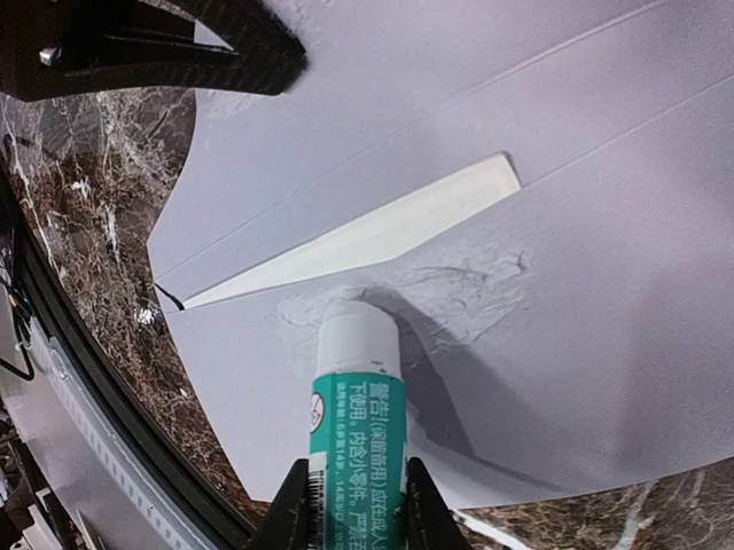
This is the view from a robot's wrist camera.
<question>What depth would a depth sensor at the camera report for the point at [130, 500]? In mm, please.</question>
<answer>237 mm</answer>
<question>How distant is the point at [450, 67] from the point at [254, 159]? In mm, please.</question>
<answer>67 mm</answer>
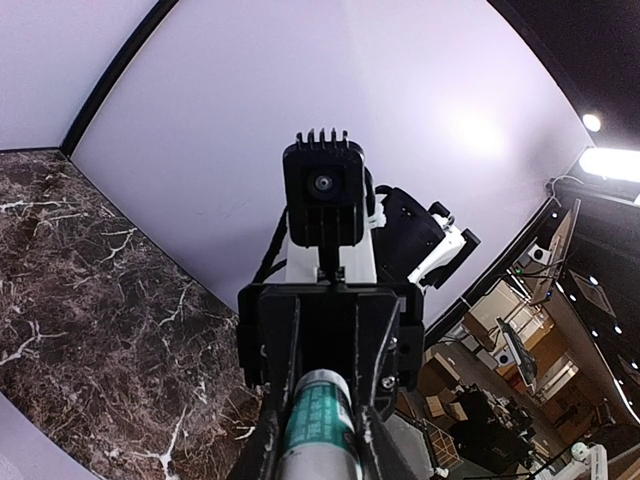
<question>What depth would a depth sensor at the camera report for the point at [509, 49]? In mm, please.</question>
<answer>626 mm</answer>
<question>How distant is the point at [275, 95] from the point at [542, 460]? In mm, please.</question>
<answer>4960 mm</answer>
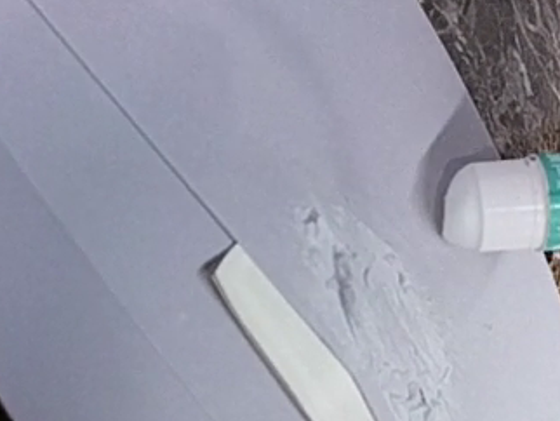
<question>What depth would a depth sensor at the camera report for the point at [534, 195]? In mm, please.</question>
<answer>128 mm</answer>
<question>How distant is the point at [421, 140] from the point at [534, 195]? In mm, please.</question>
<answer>31 mm</answer>
